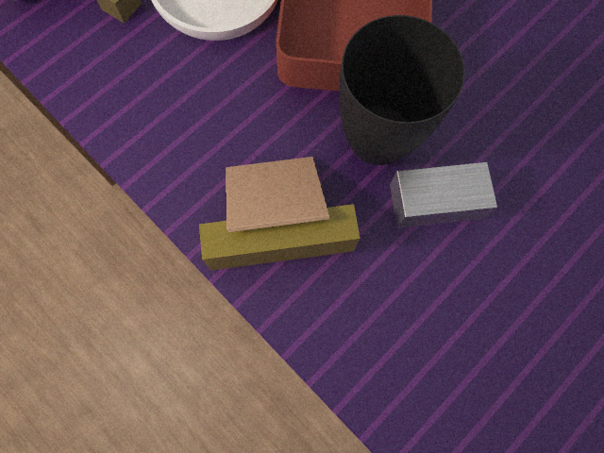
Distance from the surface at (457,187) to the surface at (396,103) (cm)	10.7
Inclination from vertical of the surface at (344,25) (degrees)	90
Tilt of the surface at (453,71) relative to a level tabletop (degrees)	88
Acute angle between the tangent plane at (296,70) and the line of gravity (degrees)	0
